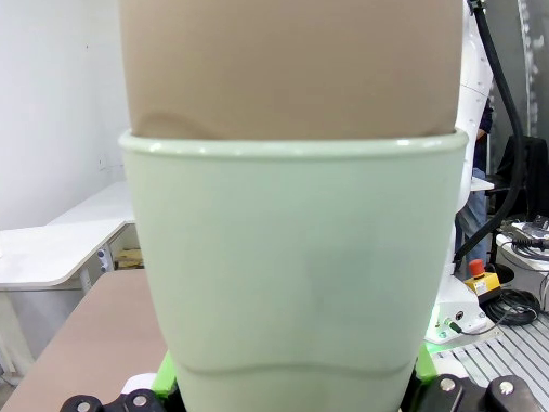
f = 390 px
If I'm looking through this camera, how far away is the surface at (x=247, y=305)? I need it in centimetres. Roughly is fine. 7 cm
Give the 3D distance separating the surface at (x=247, y=305) and the surface at (x=1, y=131). I need it in centimetres. Roughly is fine. 223 cm
Which is the far one, the surface at (x=1, y=131) or the surface at (x=247, y=196)? The surface at (x=1, y=131)
What is the direct line distance between the surface at (x=86, y=121) and the surface at (x=247, y=16)? I need it in centimetres. Roughly is fine. 330 cm
